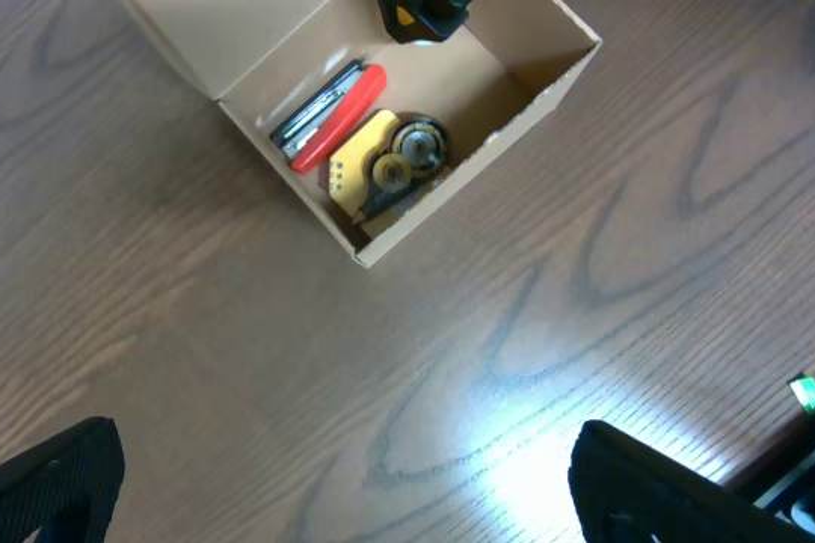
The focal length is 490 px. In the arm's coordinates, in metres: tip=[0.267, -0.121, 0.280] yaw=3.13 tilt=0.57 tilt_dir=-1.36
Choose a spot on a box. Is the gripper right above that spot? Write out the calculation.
Box: pixel (255, 52)
Where the gripper would land: (392, 353)
Error right in the picture ≈ -0.082 m
Error up in the picture ≈ 0.193 m
Picture right, in the arm's axes = (cos(yaw), sin(yaw)) = (cos(3.13), sin(3.13)) = (-1.000, 0.012)
Picture up, in the arm's axes = (-sin(yaw), cos(yaw)) = (-0.012, -1.000)
Move = error right × picture right + error up × picture up = -0.082 × (-1.000, 0.012) + 0.193 × (-0.012, -1.000) = (0.080, -0.194) m
Target = tip + move = (0.267, -0.121) + (0.080, -0.194) = (0.347, -0.315) m
Length of the move = √(0.080² + (-0.194)²) = 0.210 m
Lined up (within 0.02 m)? 0.210 ≥ 0.02, so no
